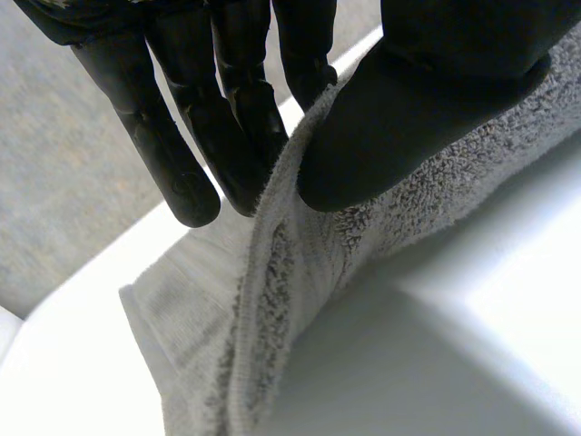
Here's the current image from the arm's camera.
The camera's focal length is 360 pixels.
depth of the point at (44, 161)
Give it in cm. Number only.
57.0
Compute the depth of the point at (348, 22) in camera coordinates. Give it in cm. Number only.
71.3
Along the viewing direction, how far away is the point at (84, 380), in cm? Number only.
38.7
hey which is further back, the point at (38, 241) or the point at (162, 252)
point at (38, 241)
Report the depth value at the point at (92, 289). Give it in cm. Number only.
54.8
